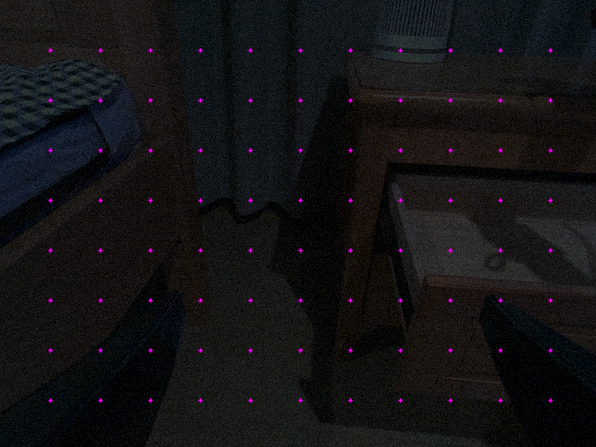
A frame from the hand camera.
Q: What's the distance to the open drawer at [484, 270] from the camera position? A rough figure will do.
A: 0.36 m
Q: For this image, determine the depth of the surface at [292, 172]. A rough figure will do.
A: 0.98 m
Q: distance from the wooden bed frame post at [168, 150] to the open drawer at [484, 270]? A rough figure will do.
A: 0.44 m
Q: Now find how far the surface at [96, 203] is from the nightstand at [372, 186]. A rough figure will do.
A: 0.32 m
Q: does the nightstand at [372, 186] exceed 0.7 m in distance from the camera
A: nope
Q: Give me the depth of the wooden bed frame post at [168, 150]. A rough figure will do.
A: 0.55 m
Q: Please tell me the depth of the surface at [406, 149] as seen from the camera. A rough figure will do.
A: 0.45 m
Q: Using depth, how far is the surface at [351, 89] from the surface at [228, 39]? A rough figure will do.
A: 0.53 m
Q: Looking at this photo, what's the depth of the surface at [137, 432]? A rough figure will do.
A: 0.08 m
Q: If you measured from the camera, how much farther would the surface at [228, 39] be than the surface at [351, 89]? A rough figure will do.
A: 0.40 m
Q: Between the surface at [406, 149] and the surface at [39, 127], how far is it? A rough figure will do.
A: 0.38 m
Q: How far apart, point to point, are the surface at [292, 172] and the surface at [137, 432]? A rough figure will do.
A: 0.92 m
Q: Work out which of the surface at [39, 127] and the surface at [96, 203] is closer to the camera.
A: the surface at [39, 127]
